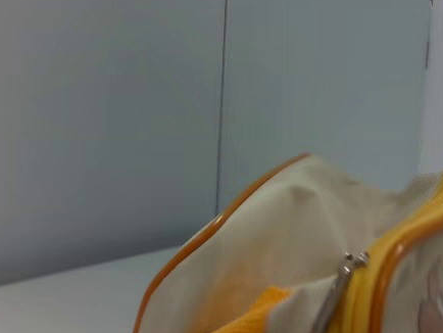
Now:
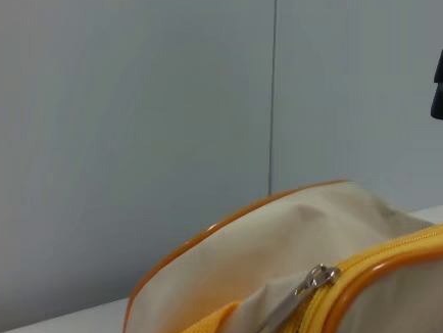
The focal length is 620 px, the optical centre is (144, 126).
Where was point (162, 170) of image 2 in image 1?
[108, 147]
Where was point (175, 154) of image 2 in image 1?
[121, 133]
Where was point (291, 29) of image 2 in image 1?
[241, 13]
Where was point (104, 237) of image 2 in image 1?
[47, 212]
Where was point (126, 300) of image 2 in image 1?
[67, 275]
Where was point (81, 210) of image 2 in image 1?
[23, 185]
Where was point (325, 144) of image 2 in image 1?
[274, 128]
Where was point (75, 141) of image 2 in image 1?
[17, 116]
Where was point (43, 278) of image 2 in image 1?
out of view
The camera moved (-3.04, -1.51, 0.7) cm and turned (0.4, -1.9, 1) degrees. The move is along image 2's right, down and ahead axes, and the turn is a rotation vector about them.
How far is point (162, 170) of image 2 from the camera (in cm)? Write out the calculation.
Match in image 1: (108, 147)
Lens distortion: small
Without the rotation = (108, 147) rotated by (-0.4, 1.9, -1) degrees = (129, 152)
Parallax in x = 129 - 162 = -33 px
Pixels from centre = 129 - 144 = -15 px
Depth = (focal length · move right - pixels from centre · move ahead) / parallax = (620 · (-3.04) - (-15) · 0.7) / (-33) = (-1884.8 - (-10.5)) / (-33) = -1874.3 / (-33) = 56.8 cm
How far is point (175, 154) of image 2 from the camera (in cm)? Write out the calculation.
Match in image 1: (121, 133)
Lens distortion: small
Without the rotation = (121, 133) rotated by (-0.4, 1.9, -1) degrees = (142, 138)
Parallax in x = 142 - 175 = -33 px
Pixels from centre = 142 - 144 = -2 px
Depth = (focal length · move right - pixels from centre · move ahead) / parallax = (620 · (-3.04) - (-2) · 0.7) / (-33) = (-1884.8 - (-1.4)) / (-33) = -1883.4 / (-33) = 57.1 cm
